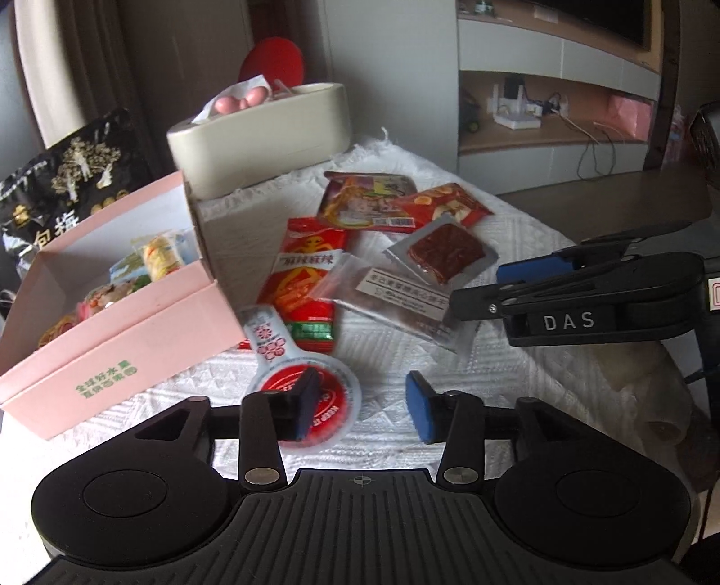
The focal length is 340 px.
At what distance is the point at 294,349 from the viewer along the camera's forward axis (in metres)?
0.186

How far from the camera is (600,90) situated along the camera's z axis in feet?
4.564

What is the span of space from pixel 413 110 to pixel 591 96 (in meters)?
1.452

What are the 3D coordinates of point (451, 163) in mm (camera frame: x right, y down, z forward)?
(337, -496, 1157)

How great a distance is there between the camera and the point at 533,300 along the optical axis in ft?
0.375

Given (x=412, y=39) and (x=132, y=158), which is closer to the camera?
(x=132, y=158)

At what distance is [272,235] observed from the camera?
30.1 cm

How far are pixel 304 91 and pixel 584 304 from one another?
48.3cm

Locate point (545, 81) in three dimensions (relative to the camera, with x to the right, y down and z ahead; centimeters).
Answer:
(98.6, -115.2, 132.6)

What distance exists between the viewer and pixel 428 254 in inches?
9.49

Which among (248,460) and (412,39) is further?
(412,39)

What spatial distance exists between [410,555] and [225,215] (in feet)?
1.197

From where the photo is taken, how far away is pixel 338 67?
32.36 inches

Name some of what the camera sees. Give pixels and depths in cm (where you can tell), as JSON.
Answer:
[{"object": "round red-and-white sachet", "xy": [333, 405], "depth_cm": 15.4}, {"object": "red spicy packet", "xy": [311, 279], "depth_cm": 23.4}, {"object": "white cloth", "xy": [517, 360], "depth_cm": 17.9}, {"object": "black patterned bag", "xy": [67, 179]}, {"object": "open pink box", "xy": [131, 333], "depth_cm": 15.8}]

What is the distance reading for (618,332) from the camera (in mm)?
86

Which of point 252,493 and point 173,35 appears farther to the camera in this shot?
point 173,35

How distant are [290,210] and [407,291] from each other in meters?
0.178

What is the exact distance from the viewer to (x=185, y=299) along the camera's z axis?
0.168 metres
